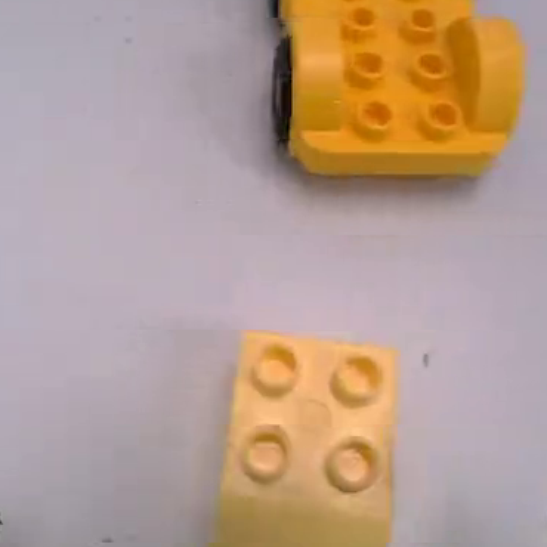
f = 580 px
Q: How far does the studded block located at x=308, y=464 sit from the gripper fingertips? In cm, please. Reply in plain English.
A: Distance from the fingertips to the studded block located at x=308, y=464: 1.6 cm.
